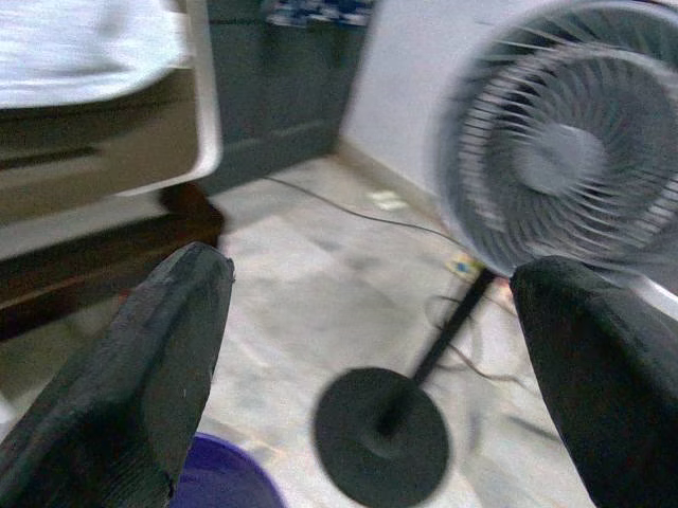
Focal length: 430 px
From the camera, how far is point (162,473), in centimetres? Reply in plain English. Judging by eye, point (162,473) is 6.7 centimetres from the camera.
Which of the two, point (639,96) or point (458,187), is further from the camera? Reply in plain English. Of point (639,96) and point (458,187), the more distant from the viewpoint is point (458,187).
Is point (385,473) located more distant from the camera compared to point (46,152)? Yes or no? yes
Could you estimate how far point (533,156) is from the camera, in centimetres? Reply in plain English. Relative to the camera, point (533,156) sits at a depth of 41.3 centimetres.
If I drew a straight line from point (385,473) to point (46,152), how long would it be, in centimetres? Reply in plain English. From point (385,473) to point (46,152) it is 76.1 centimetres.
dist point (533,156) to point (608,449), in centimetres? Reply in plain English. distance from point (533,156) to point (608,449) is roughly 39.6 centimetres
